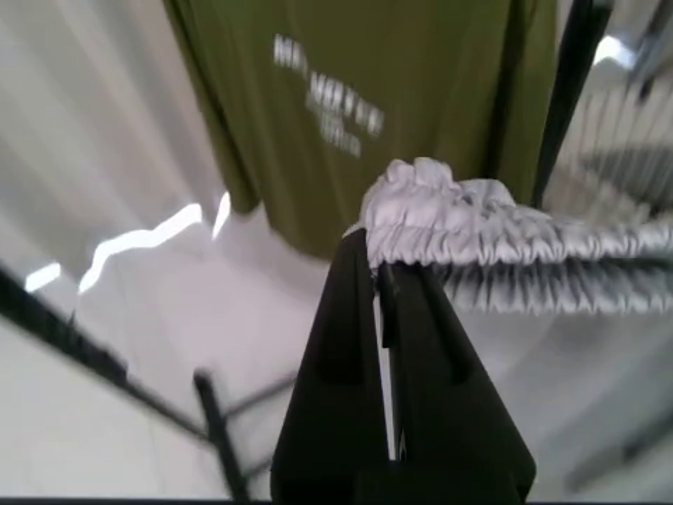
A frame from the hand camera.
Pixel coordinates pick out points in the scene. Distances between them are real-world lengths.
### What is the direct line distance between point 568,142 and point 323,68? Roughly is fine.
The vector from point 568,142 to point 323,68 has a length of 0.70 m.

### Compute the norm of the vector from point 311,239 to point 124,129. Roughly is fine.
The distance of point 311,239 from point 124,129 is about 0.67 m.

### Which is further into the scene, point 568,142 or point 311,239?
Between point 568,142 and point 311,239, the object deeper in the scene is point 568,142.

### quick check: point 323,68 or point 117,153 closer to cam?
Of point 323,68 and point 117,153, the shallower in depth is point 323,68.

### Depth estimate for point 181,84, please. Roughly is fine.
Point 181,84 sits 1.06 m from the camera.

### What is the depth separation between point 124,129 and point 117,239, the farther of the two? Roughly is fine.
The difference in camera distance, point 117,239 minus point 124,129, is 0.23 m.

### What's the as-the-crow-flies distance from point 117,239 to point 117,153? Roughly is fine.
distance from point 117,239 to point 117,153 is roughly 0.30 m

